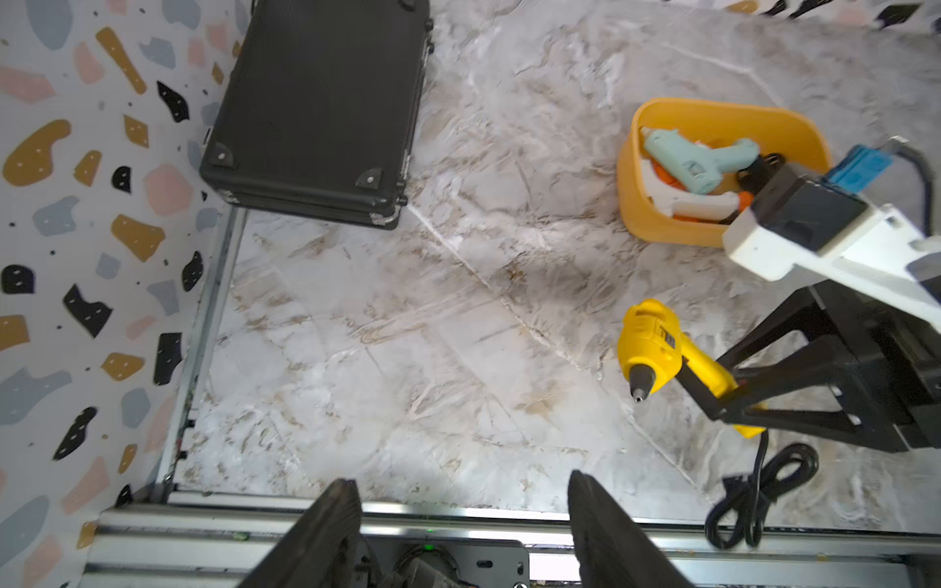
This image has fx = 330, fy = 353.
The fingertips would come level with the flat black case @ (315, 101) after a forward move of 36.2 cm.
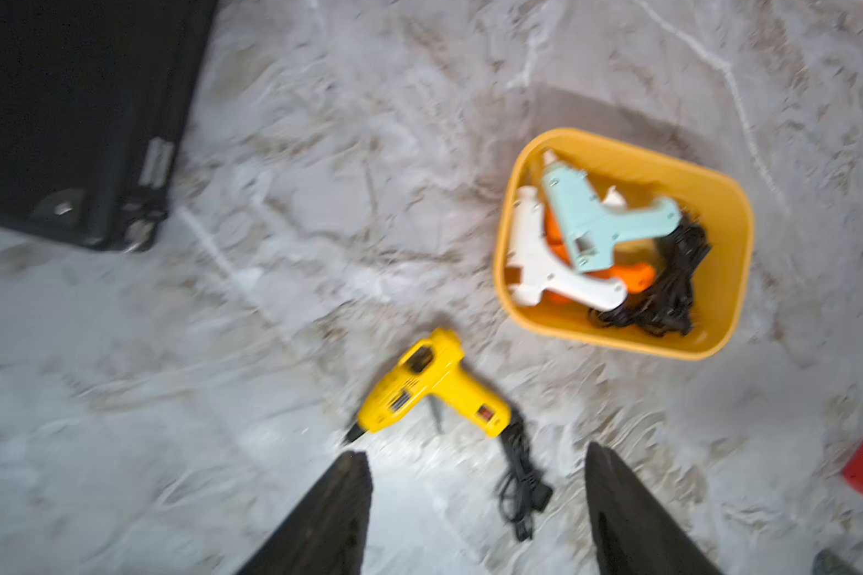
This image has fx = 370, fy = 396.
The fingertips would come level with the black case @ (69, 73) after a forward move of 20.8 cm.
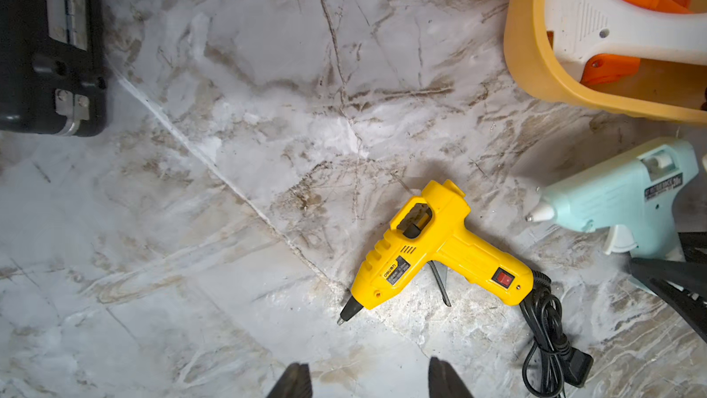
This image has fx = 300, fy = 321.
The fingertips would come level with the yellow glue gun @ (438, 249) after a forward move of 12.0 cm.
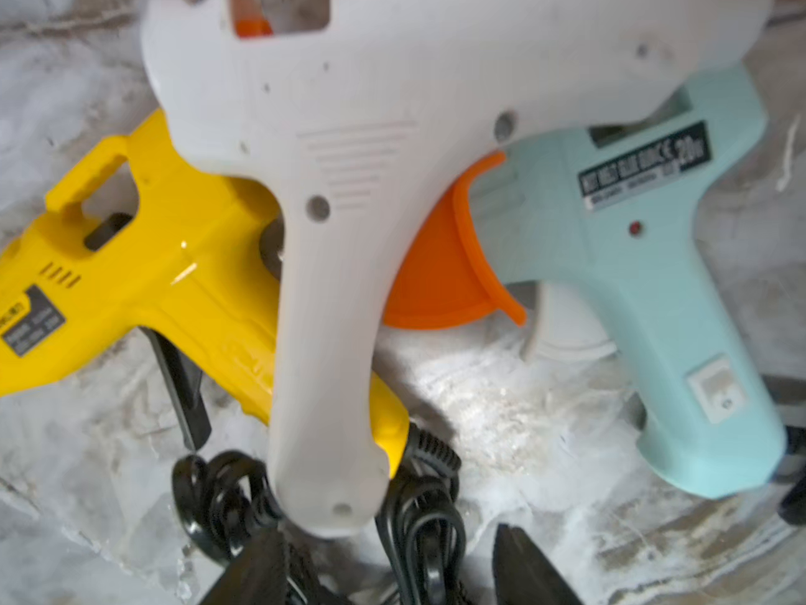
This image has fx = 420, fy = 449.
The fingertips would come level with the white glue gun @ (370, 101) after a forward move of 1.3 cm.
